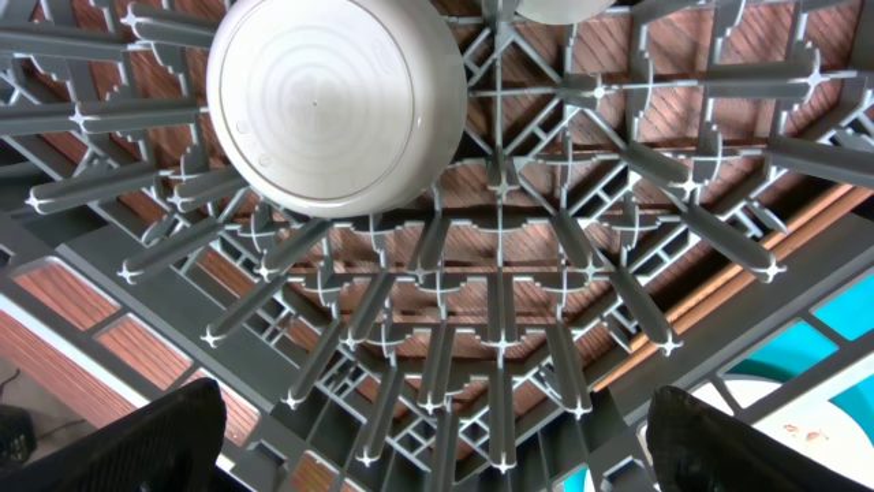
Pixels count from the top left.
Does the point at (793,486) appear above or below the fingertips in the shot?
below

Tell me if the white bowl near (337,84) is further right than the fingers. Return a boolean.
false

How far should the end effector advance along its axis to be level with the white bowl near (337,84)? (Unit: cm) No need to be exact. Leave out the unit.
11

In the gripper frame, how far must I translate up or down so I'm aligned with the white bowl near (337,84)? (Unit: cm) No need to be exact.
5 up

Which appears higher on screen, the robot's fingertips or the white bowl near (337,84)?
the white bowl near (337,84)

